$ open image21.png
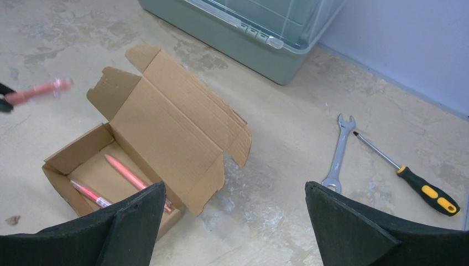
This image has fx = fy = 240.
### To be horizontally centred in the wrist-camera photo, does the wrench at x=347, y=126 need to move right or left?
left

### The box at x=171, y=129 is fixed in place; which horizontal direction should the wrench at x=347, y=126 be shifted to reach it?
left

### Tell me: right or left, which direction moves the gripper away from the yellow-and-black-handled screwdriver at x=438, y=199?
left

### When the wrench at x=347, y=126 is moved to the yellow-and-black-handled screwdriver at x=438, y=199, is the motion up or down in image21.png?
down

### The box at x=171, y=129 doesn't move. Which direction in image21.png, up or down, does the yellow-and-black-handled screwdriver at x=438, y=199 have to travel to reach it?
up

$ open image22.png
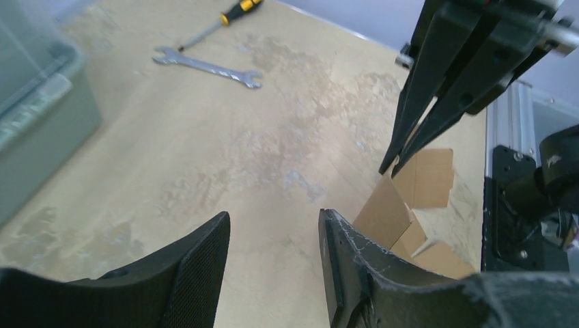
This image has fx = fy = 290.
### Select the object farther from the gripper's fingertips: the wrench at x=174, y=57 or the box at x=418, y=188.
wrench

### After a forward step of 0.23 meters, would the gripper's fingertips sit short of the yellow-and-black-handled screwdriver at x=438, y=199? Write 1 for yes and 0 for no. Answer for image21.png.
0

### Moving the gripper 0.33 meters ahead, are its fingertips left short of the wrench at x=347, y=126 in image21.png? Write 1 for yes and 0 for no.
0

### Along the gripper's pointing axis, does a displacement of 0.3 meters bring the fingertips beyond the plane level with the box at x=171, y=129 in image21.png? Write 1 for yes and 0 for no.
1

